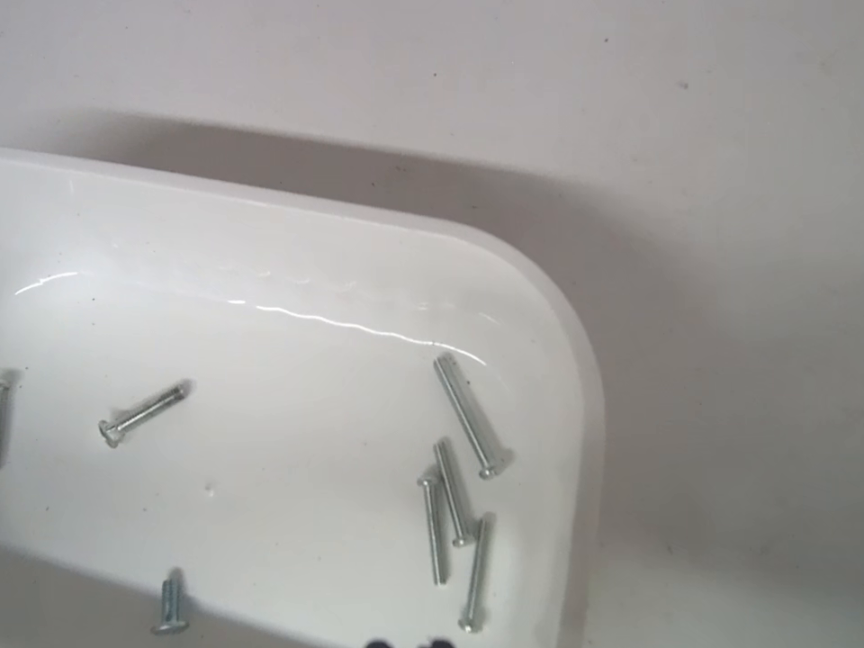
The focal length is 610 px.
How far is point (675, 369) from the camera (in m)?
0.220
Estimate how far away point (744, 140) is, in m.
0.242
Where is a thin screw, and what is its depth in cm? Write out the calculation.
Location: (114, 430)
Edge pixels: (103, 437), (187, 395)
Size in pixels = sqrt((187 - 103)**2 + (437 - 395)**2) = 94 px
Physical size ~ 3.3 cm
Distance = focal length * physical size / size in pixels = 610 * 3.3 / 94 = 21.4 cm
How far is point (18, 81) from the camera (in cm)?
28.9
